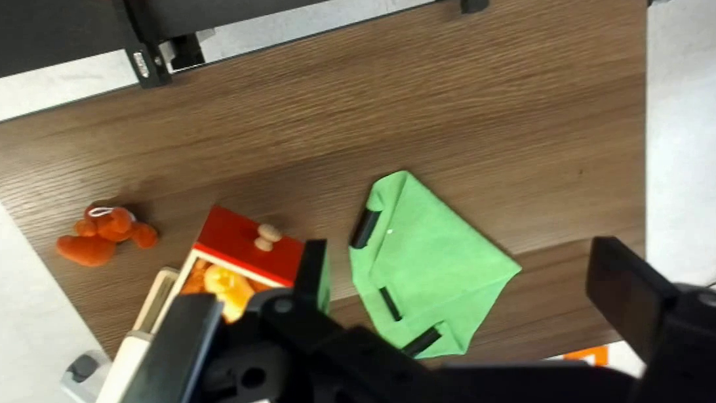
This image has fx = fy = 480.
Measured in 3D, the distance from the bread at column 227, row 286 to point column 301, row 262 is 30.3 cm.
Measured in 3D, the distance from point column 205, row 163 to point column 448, row 187 is 23.7 cm.
Seen from the camera, point column 301, row 262 lies at a depth of 13.9 cm.
The distance from the camera to point column 485, row 194 comes out to 48.6 cm.
Point column 205, row 163 lies at roughly 46.6 cm from the camera.
The bread at column 227, row 286 lies at roughly 42.1 cm from the camera.
